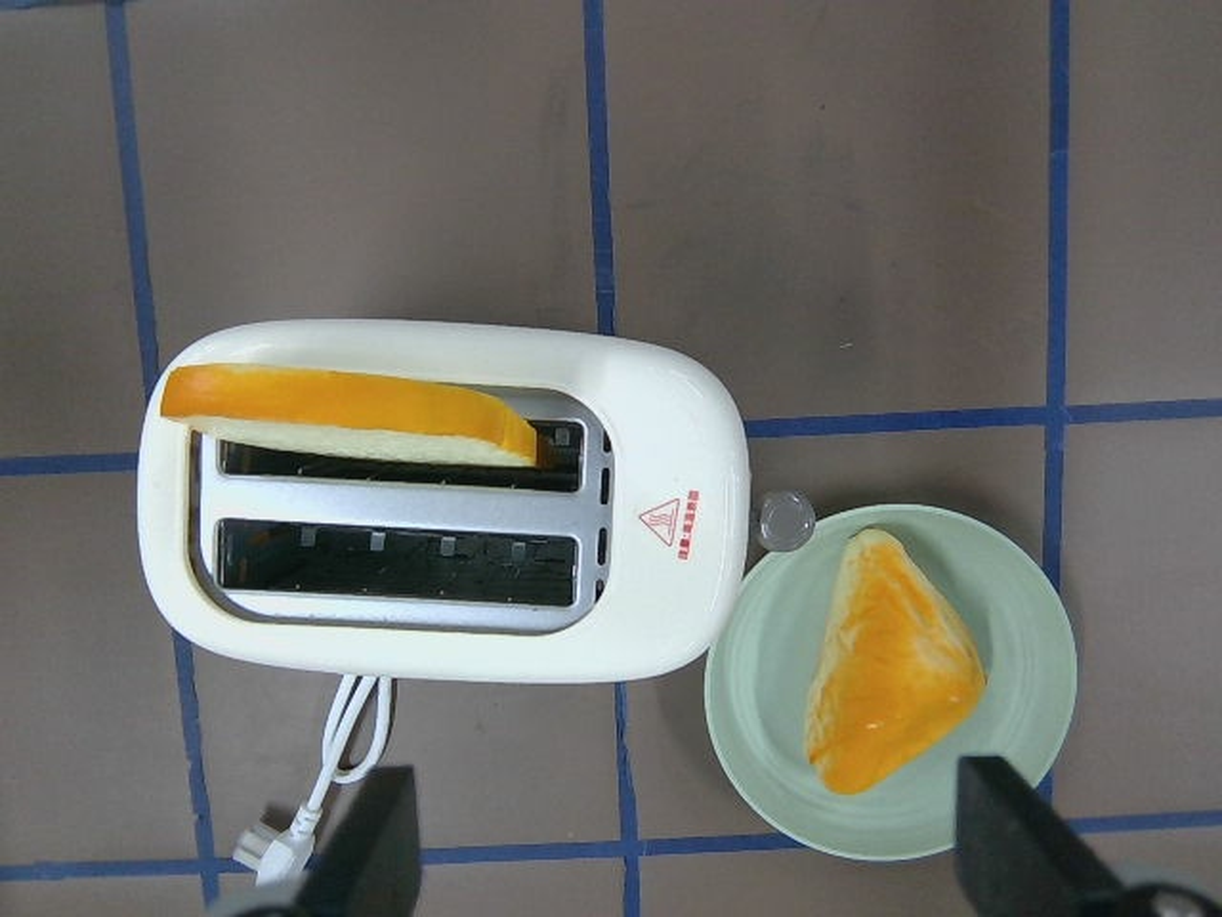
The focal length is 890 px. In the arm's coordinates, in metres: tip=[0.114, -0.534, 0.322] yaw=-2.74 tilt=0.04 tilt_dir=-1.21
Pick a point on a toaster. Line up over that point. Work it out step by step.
Toaster: pixel (587, 568)
Going straight down, the gripper lands at: (649, 585)
Gap right in the image ≈ -0.022 m
Gap up in the image ≈ 0.006 m
Image right, in the arm's axes = (cos(yaw), sin(yaw)) = (cos(-2.74), sin(-2.74)) = (-0.920, -0.391)
Image up, in the arm's axes = (-sin(yaw), cos(yaw)) = (0.391, -0.920)
Move = gap right × image right + gap up × image up = -0.022 × (-0.920, -0.391) + 0.006 × (0.391, -0.920) = (0.023, 0.003) m
Target = tip + move = (0.114, -0.534) + (0.023, 0.003) = (0.137, -0.531) m
Length of the move = √(0.023² + 0.003²) = 0.023 m
Lined up to begin with (within 0.02 m)? 0.023 ≥ 0.02, so no
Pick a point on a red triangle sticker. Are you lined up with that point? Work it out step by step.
Red triangle sticker: pixel (659, 520)
Going straight down, the gripper lands at: (649, 585)
Gap right in the image ≈ 0.003 m
Gap up in the image ≈ 0.024 m
Image right, in the arm's axes = (cos(yaw), sin(yaw)) = (cos(-2.74), sin(-2.74)) = (-0.920, -0.391)
Image up, in the arm's axes = (-sin(yaw), cos(yaw)) = (0.391, -0.920)
Move = gap right × image right + gap up × image up = 0.003 × (-0.920, -0.391) + 0.024 × (0.391, -0.920) = (0.007, -0.023) m
Target = tip + move = (0.114, -0.534) + (0.007, -0.023) = (0.121, -0.557) m
Length of the move = √(0.007² + (-0.023)²) = 0.024 m
Lined up (within 0.02 m)? 0.024 ≥ 0.02, so no
